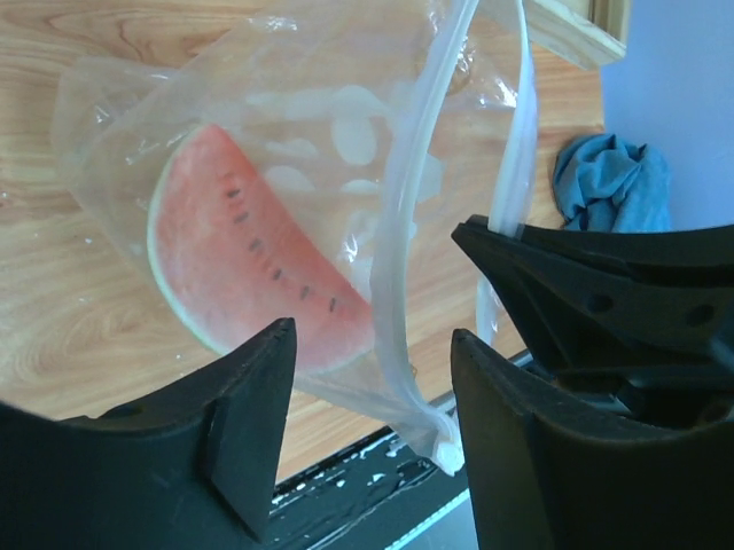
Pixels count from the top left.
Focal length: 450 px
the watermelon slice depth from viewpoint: 9 inches
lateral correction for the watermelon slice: left
